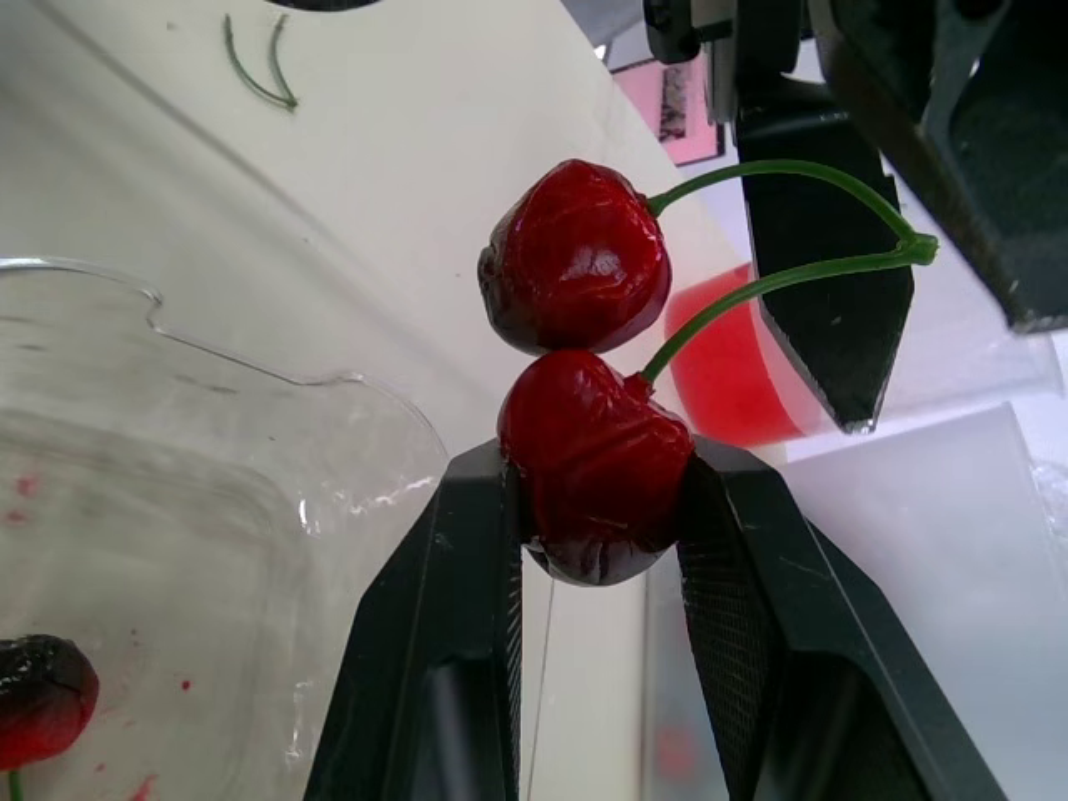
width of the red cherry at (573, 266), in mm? 29 millimeters
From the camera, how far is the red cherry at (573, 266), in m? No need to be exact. 0.09 meters
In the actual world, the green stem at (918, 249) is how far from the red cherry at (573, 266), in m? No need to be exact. 0.05 meters
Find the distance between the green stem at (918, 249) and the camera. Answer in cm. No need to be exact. 10 centimeters
